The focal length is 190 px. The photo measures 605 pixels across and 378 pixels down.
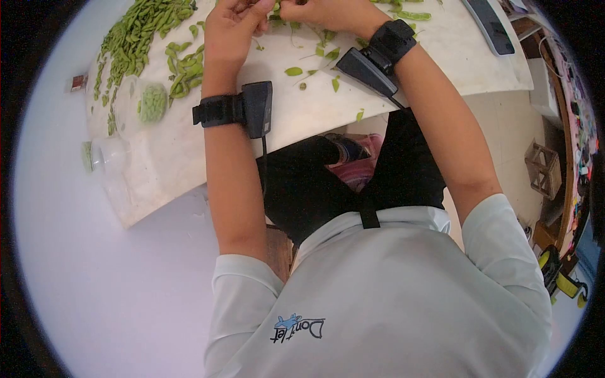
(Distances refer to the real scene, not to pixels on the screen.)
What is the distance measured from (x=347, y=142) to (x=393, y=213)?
1.379 ft

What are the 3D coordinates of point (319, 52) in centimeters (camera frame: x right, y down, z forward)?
(1.1, -18.3, 19.3)

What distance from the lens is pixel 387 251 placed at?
263 mm

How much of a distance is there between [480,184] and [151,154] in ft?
1.84

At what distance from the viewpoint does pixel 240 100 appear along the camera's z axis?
0.637 feet

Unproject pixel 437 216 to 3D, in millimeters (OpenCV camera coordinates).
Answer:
(267, 39, 345)

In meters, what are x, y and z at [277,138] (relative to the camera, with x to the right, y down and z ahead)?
(-0.046, -0.082, 0.253)

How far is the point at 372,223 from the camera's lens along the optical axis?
13.71 inches

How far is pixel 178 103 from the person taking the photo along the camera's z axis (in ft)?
0.80

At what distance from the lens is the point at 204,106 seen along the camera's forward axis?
183 mm

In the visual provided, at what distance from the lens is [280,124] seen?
0.24 m

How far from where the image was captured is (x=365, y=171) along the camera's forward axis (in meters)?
0.55

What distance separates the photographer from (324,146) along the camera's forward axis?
2.253ft

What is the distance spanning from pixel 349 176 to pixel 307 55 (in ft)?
1.18

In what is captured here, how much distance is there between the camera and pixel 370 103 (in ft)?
0.70

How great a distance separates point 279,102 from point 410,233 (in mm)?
291
